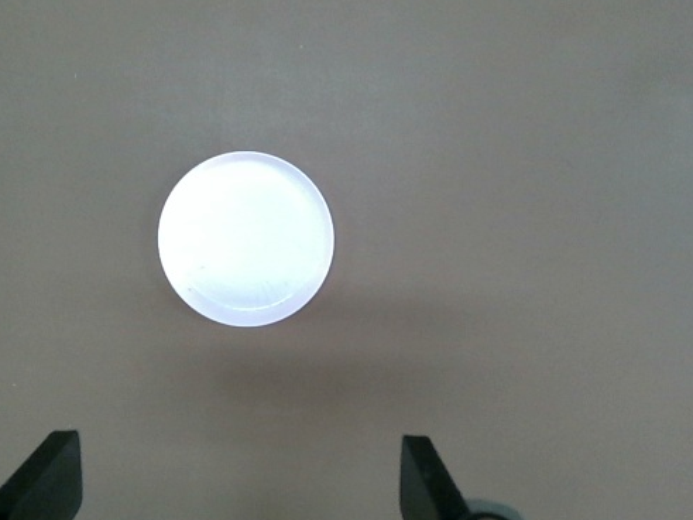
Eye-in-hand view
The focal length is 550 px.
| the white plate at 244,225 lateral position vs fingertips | 2.4 cm left |
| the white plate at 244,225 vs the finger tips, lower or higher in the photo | higher |
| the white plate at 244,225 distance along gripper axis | 42.8 cm |
